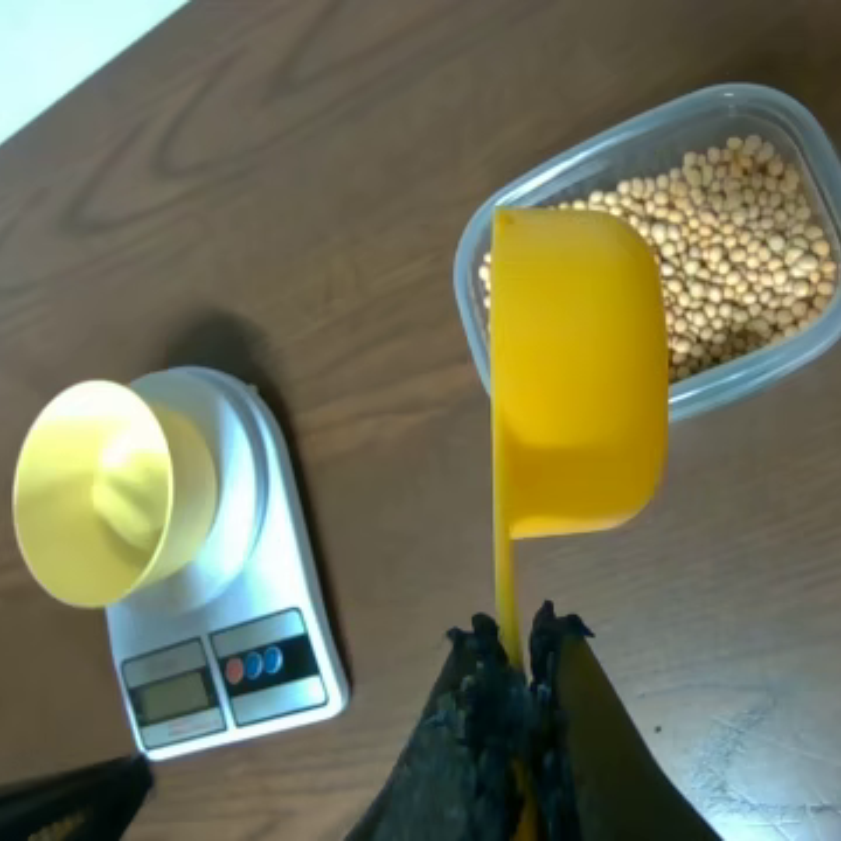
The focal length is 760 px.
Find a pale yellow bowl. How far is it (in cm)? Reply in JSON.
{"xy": [113, 491], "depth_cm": 44.6}
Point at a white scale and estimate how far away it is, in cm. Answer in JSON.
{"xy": [220, 638], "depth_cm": 42.9}
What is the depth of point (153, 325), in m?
0.506
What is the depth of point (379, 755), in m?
0.406
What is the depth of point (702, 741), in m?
0.342
